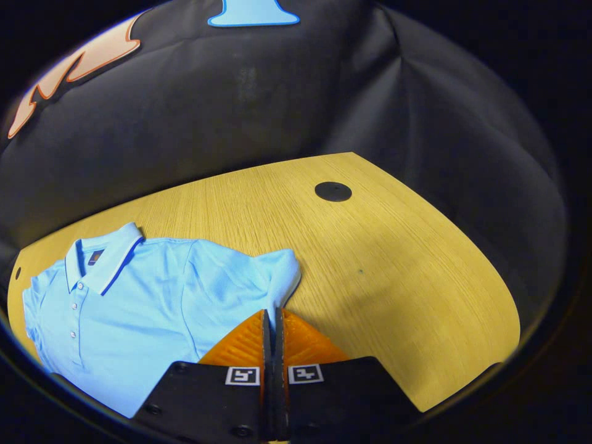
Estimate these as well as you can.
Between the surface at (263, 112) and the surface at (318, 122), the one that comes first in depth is the surface at (263, 112).
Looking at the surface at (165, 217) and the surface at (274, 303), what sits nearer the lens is the surface at (274, 303).
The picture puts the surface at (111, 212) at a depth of 24 centimetres.
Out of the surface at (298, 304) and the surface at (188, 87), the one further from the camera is the surface at (188, 87).
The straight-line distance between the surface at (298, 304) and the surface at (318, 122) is 38 centimetres.
